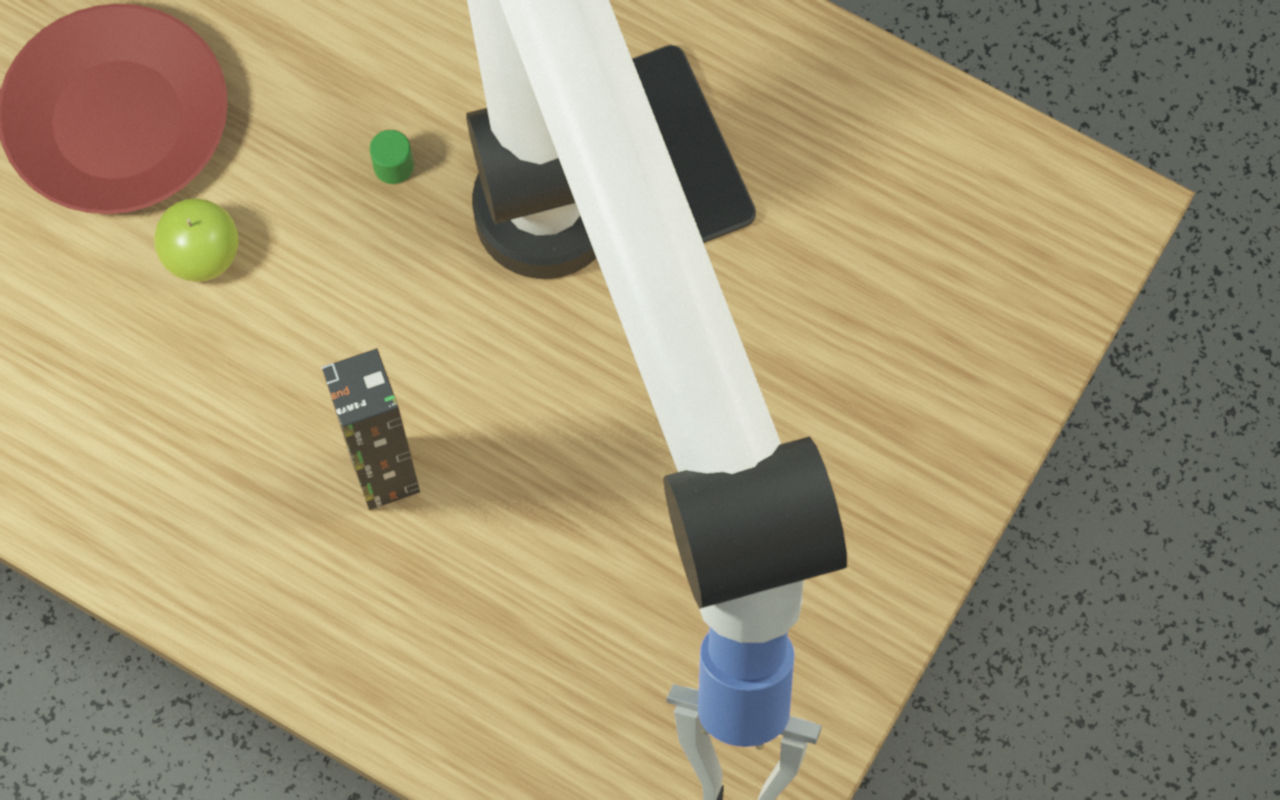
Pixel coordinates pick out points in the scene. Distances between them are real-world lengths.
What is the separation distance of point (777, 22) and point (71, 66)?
1.725 ft

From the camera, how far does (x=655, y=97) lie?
209.9 cm

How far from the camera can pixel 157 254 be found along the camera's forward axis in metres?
2.033

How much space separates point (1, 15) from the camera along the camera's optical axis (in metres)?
2.130

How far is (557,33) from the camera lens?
64.98 inches

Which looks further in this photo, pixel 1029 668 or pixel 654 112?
pixel 1029 668

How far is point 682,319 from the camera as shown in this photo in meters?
1.611

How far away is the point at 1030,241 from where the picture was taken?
207.1 centimetres

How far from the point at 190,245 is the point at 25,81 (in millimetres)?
200

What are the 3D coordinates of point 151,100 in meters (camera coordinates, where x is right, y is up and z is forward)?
(-0.361, 0.221, 2.103)

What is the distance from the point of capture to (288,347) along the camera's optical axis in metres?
2.045

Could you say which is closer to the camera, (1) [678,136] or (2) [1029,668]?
(1) [678,136]

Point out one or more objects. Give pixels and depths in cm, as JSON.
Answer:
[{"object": "cylinder", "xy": [391, 156], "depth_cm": 205.6}, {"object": "plate", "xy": [112, 108], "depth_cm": 210.1}]

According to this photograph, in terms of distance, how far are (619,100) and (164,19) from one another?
582 mm

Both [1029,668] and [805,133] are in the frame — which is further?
[1029,668]

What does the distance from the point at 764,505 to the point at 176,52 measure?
73.9cm

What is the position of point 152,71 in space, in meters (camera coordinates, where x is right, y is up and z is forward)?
(-0.362, 0.244, 2.110)

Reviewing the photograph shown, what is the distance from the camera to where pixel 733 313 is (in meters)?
2.053
